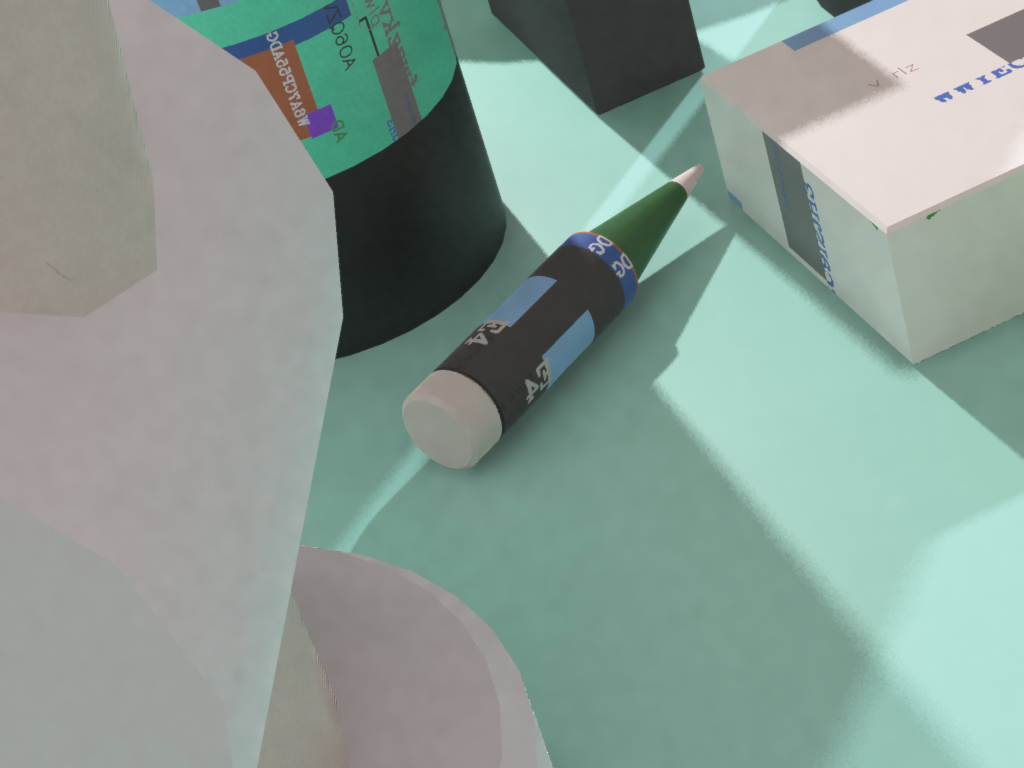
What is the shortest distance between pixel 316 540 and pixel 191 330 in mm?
164

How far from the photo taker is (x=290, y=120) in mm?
461

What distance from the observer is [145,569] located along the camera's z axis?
25.4 centimetres

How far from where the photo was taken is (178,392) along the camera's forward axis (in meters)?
0.28

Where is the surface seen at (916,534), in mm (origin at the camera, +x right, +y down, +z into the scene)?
(67, 25, 402)

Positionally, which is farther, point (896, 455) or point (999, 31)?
point (999, 31)

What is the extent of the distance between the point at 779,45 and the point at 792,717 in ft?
0.53

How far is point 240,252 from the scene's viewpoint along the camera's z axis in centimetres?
30.5

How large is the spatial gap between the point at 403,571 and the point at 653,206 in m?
0.13

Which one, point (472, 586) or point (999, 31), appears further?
point (999, 31)

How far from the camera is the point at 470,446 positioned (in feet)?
1.45

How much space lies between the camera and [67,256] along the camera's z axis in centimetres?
26.7

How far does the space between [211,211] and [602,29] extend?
0.802ft

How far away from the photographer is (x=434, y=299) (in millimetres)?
493

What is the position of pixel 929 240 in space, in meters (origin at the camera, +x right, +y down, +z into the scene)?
(0.073, -0.025, 0.427)

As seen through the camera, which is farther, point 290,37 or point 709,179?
point 709,179

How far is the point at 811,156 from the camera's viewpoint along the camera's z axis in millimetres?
448
